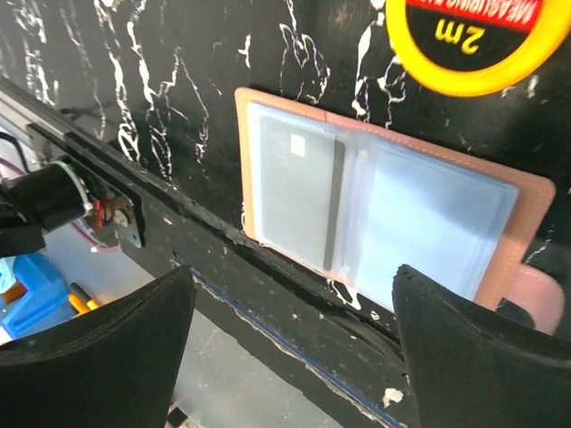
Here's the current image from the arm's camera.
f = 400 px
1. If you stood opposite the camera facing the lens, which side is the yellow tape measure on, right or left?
Left.
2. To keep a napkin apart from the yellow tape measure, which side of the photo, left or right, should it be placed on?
Left.
